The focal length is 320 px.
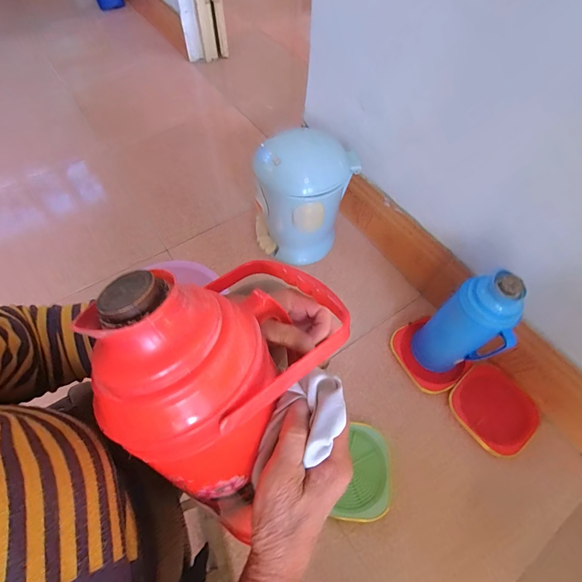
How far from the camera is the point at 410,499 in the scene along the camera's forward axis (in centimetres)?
74.6

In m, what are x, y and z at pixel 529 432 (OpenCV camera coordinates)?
(0.591, 0.349, 0.800)

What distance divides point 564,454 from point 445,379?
0.993 feet

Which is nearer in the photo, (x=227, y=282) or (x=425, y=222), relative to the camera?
(x=227, y=282)

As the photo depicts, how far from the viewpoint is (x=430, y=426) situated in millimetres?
833

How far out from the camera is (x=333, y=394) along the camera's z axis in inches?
10.51

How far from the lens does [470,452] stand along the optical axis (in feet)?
2.601

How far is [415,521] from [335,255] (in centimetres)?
72.4

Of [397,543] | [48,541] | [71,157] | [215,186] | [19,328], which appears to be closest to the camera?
[48,541]

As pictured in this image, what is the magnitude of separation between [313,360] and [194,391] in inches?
3.81

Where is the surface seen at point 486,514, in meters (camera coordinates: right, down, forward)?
(0.441, 0.505, 0.730)

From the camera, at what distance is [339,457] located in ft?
0.842

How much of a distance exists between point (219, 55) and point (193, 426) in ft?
6.556

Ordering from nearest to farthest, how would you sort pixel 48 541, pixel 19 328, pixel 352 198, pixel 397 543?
pixel 48 541 → pixel 19 328 → pixel 397 543 → pixel 352 198

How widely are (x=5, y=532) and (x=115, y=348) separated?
113 mm

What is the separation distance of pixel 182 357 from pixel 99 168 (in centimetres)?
161.4

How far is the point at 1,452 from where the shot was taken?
20.0 centimetres

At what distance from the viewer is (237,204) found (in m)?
1.256

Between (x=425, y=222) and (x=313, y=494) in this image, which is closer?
(x=313, y=494)

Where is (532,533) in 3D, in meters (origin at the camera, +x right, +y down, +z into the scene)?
(0.528, 0.529, 0.706)

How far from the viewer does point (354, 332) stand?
36.85 inches

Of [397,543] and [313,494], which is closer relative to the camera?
[313,494]

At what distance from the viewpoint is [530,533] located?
0.707 m
